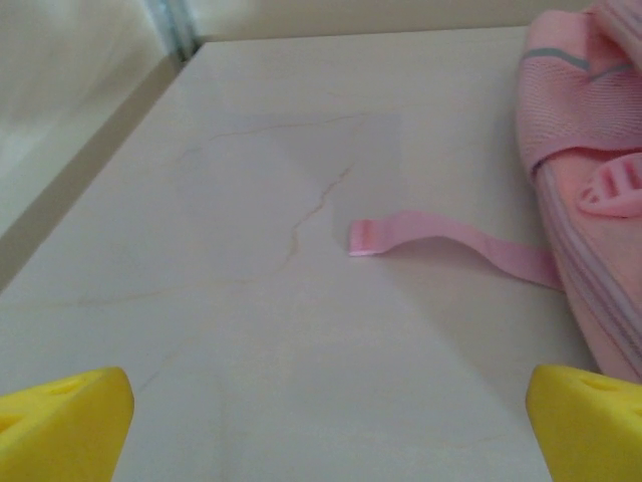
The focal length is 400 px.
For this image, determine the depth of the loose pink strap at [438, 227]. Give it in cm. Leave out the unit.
22.1
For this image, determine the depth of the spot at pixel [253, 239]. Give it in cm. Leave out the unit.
25.0
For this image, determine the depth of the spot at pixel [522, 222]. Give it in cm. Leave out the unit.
23.0
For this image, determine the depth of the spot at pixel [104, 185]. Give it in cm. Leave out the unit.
31.0
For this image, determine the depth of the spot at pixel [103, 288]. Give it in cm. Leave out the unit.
24.1
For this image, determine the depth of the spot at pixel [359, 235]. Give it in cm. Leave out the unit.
23.8
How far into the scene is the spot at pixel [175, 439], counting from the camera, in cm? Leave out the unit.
17.7
